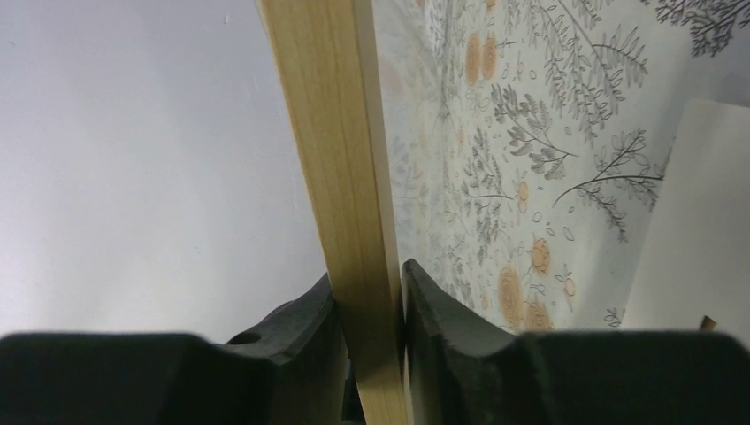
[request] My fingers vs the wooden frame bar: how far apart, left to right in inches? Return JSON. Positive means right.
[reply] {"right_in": -0.4}
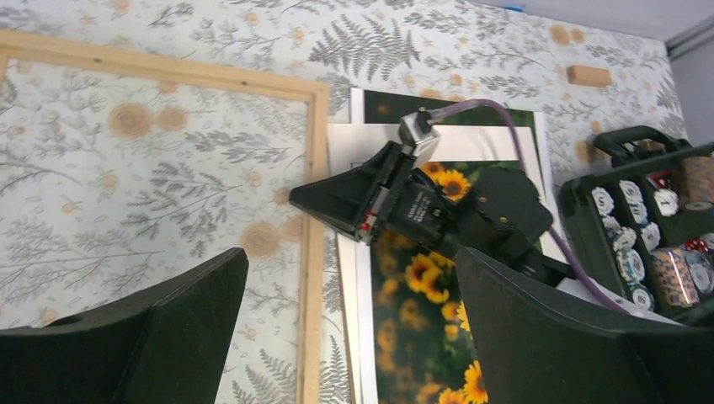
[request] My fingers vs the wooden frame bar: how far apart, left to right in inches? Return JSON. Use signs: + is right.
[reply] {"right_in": -12.8}
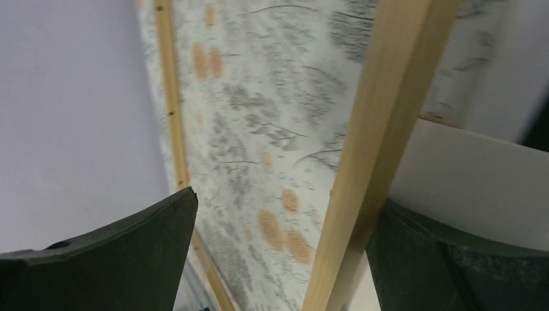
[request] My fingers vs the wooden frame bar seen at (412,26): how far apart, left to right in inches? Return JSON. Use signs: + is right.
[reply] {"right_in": 1.8}
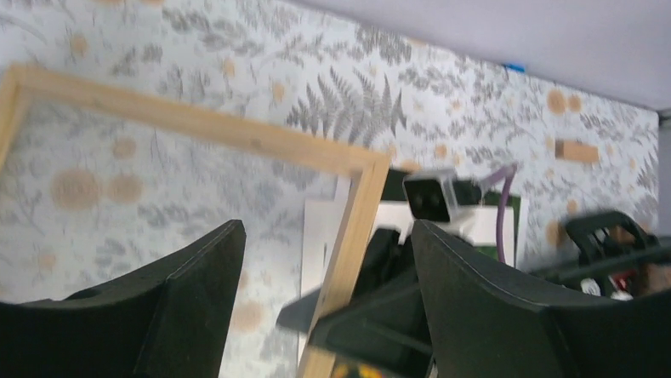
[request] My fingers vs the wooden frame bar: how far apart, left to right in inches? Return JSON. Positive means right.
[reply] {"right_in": -10.6}
